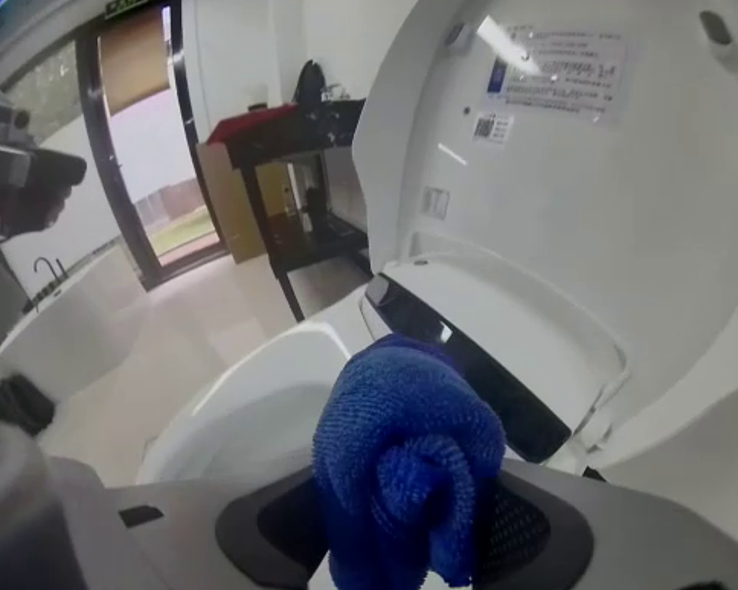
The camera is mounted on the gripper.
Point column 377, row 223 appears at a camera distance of 35.8 centimeters.
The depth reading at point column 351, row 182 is 125.4 centimeters.
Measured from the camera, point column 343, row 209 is 144.1 centimeters away.
